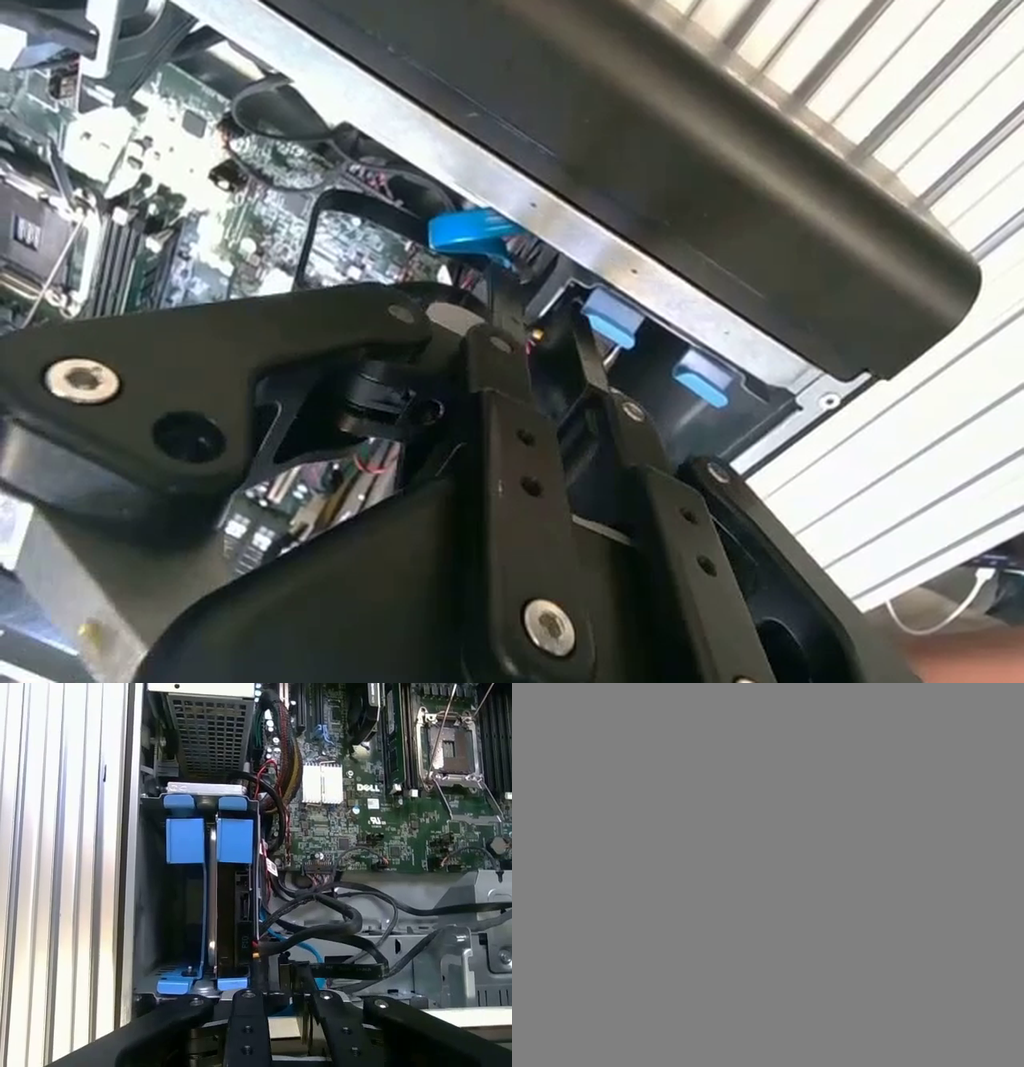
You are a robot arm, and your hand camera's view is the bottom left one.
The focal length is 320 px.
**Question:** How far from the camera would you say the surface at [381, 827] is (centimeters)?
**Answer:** It's roughly 34.7 cm from the lens.

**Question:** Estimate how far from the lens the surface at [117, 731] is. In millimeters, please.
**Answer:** Estimated at 348 mm.

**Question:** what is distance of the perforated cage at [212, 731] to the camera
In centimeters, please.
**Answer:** The depth is 22.2 cm.

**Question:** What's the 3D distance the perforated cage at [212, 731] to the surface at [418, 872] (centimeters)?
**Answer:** Somewhere around 27.1 cm.

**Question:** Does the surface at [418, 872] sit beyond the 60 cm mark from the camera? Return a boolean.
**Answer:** False

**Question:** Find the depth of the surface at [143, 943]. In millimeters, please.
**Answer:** It's 194 mm away.

